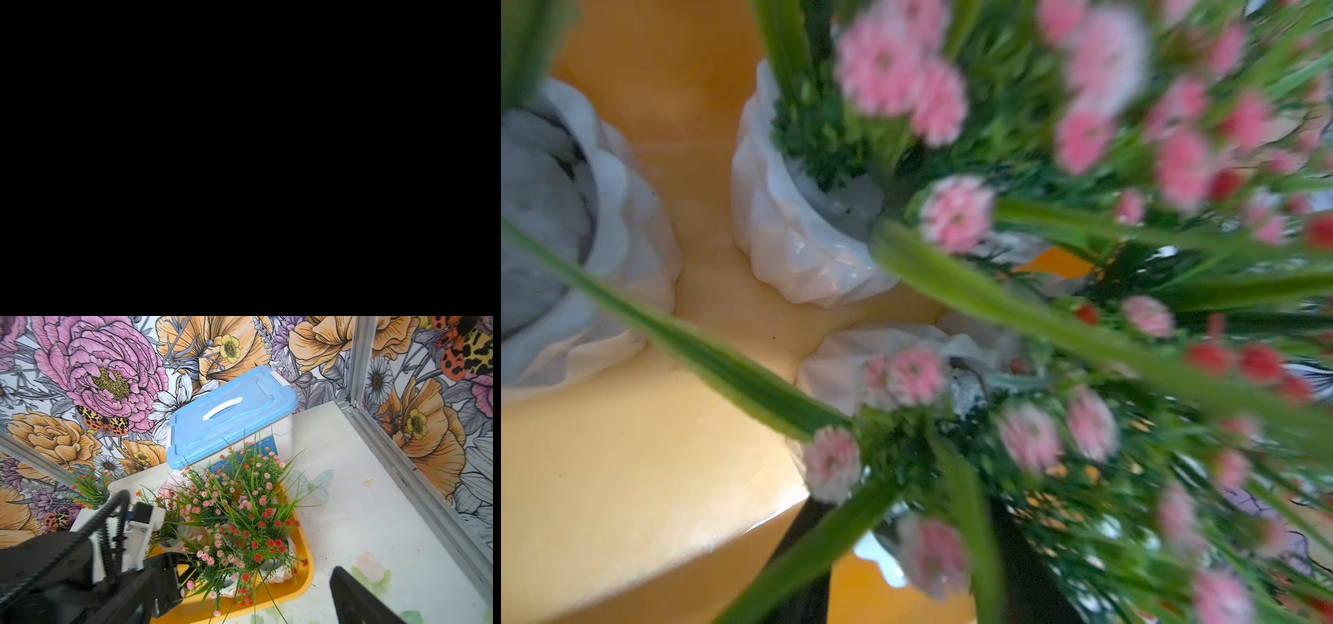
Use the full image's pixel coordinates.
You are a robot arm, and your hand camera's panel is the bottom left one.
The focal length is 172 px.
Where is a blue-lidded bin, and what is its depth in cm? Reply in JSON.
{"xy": [229, 414], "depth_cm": 39.6}
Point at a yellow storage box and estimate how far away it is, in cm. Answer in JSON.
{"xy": [304, 580], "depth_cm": 27.0}
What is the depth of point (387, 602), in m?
0.28
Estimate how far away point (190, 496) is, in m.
0.34
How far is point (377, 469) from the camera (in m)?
0.40
